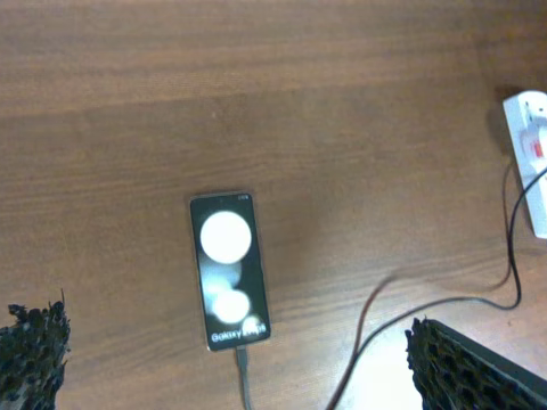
In the approach direction, what's the distance between the fingertips and the phone at <223, 211> in inches? Leave out the unit.
=> 11.5
left or right to line up w/ the phone at <223, 211>?
=> left
